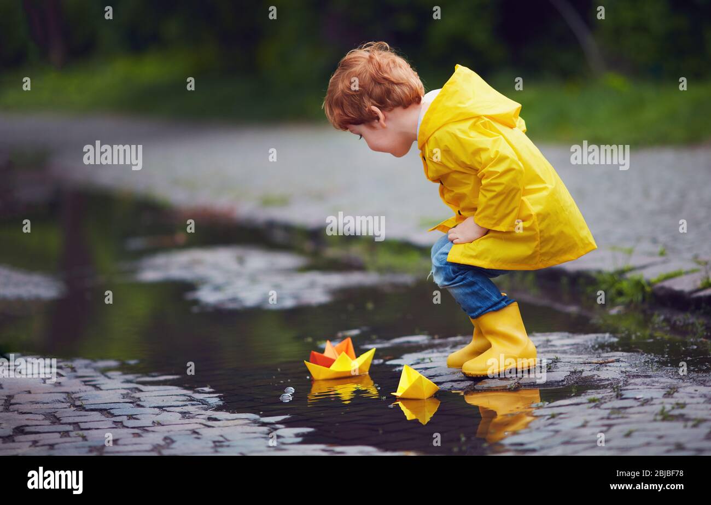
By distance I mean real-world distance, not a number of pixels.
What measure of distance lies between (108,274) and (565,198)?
15.9 ft

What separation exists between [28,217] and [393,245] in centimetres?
614

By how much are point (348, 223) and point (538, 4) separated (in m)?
16.4

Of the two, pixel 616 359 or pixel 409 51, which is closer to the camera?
pixel 616 359

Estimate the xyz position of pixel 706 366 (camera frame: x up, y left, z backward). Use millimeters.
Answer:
(-474, -1462, -3764)

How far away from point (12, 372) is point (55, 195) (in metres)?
10.2

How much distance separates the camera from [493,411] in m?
3.38

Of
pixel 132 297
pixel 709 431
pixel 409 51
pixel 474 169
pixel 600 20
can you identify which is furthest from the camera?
pixel 409 51

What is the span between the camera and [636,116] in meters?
13.1

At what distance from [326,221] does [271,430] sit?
5526mm

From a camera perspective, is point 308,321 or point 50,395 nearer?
point 50,395

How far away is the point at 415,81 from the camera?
3.79 metres

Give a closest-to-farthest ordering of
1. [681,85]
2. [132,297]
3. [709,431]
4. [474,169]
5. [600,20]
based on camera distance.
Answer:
[709,431], [474,169], [132,297], [681,85], [600,20]

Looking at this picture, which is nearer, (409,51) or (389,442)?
(389,442)

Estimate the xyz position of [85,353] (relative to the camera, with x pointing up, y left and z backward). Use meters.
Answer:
(-0.56, 1.49, -4.97)

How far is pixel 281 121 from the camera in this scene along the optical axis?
23734mm

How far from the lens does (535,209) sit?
11.9 feet

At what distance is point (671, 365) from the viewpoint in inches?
151

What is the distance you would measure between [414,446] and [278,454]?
461 mm

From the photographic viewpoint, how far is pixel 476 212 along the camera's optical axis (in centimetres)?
366

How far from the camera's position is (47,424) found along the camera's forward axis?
353cm

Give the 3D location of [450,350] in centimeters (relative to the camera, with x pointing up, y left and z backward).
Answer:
(-49, -47, -446)

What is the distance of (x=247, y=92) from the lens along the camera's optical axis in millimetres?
28000
